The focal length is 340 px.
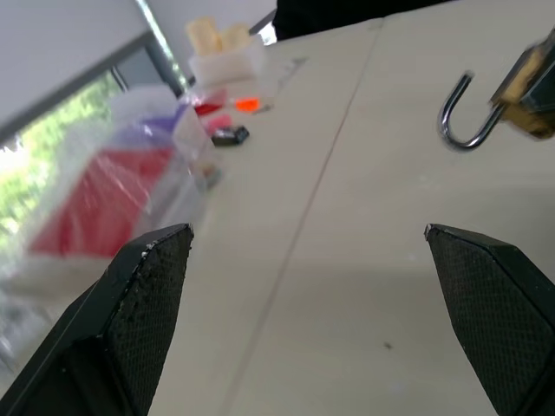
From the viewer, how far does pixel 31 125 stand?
2.115ft

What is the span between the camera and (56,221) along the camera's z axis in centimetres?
31.9

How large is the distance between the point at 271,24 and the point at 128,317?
0.99m

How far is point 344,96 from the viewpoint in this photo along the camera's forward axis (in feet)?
1.48

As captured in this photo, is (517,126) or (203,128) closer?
(517,126)

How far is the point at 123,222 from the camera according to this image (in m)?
0.30

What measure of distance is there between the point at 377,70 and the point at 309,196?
0.870ft

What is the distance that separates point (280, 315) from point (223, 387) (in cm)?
5.9

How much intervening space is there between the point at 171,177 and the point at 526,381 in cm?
32.0

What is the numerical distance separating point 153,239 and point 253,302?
0.19 m

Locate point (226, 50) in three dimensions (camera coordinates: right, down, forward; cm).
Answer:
(-9.5, -29.9, 63.5)

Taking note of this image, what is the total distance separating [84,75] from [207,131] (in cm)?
46.4

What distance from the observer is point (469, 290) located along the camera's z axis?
80mm

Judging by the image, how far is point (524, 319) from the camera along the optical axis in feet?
0.20

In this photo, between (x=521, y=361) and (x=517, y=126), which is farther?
(x=517, y=126)

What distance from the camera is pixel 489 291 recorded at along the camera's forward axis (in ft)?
0.24

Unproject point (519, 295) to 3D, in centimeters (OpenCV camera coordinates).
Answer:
(4.5, 1.6, 6.3)

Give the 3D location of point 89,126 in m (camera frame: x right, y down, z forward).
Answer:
(-0.221, -0.099, 0.400)

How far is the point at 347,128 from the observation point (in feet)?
1.28

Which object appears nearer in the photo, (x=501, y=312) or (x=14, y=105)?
(x=501, y=312)

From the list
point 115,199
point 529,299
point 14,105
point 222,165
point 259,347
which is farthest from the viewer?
point 14,105

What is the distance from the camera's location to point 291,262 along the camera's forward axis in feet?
0.90

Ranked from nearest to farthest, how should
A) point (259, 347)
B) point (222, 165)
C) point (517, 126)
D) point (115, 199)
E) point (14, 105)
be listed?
point (517, 126), point (259, 347), point (115, 199), point (222, 165), point (14, 105)
